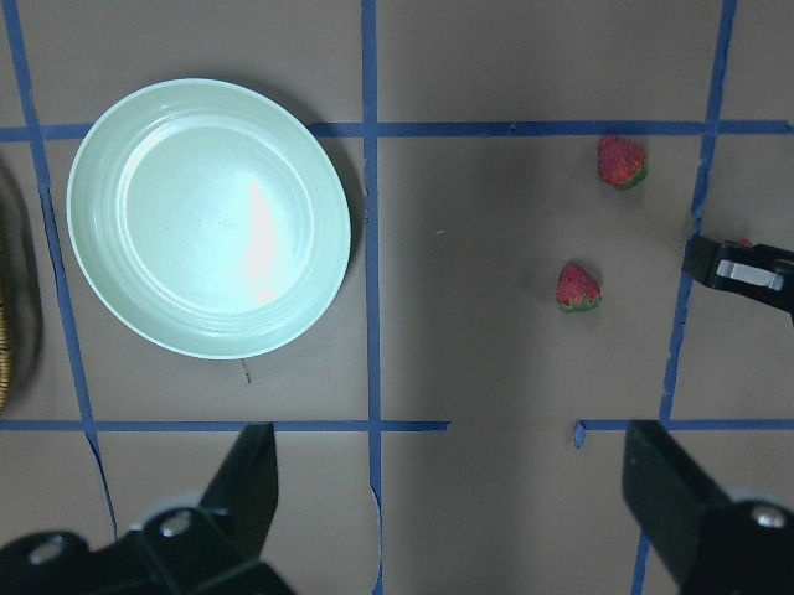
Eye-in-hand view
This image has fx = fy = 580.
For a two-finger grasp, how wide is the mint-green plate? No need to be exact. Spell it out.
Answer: twenty centimetres
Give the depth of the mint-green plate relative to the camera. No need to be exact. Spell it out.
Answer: forty-two centimetres
